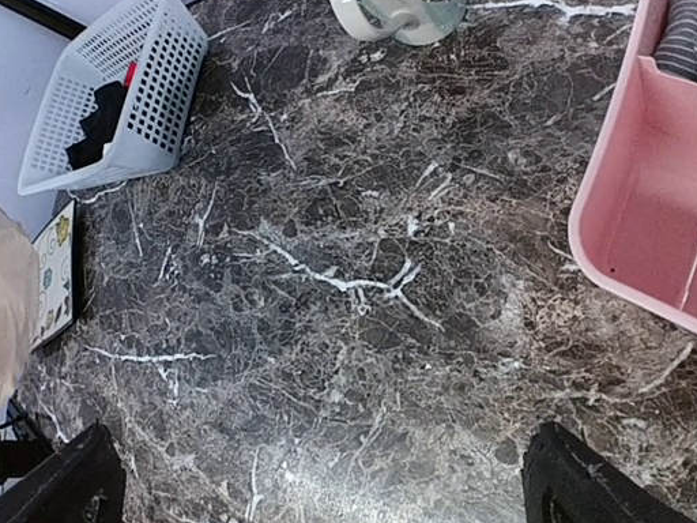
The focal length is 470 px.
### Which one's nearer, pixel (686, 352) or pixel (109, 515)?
pixel (109, 515)

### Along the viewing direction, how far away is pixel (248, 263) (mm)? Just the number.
416

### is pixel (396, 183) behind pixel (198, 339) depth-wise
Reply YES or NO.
NO

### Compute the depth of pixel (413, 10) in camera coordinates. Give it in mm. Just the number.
311

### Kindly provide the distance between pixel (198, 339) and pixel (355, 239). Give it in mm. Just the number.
194

